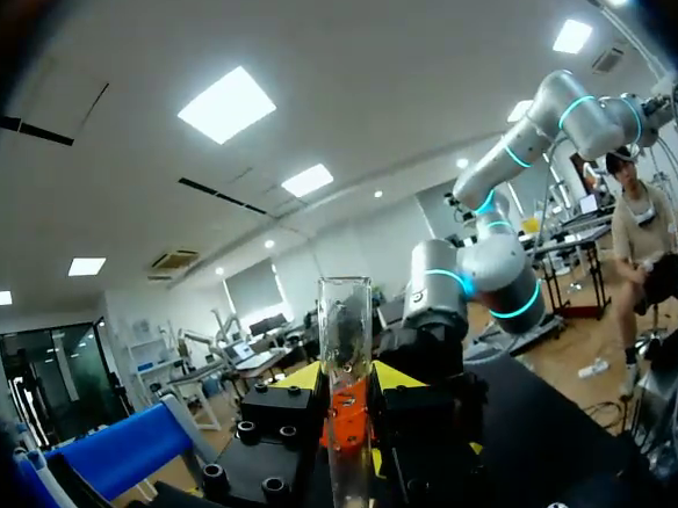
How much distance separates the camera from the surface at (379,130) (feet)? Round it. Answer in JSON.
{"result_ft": 9}
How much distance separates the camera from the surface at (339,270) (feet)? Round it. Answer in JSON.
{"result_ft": 18}
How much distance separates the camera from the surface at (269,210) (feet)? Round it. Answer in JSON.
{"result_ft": 12}
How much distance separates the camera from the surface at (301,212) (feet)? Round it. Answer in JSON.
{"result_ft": 13}
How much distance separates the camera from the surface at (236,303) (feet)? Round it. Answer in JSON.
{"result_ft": 19}
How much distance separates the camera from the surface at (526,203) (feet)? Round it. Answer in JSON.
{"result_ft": 15}
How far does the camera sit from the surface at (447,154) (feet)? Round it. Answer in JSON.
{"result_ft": 12}
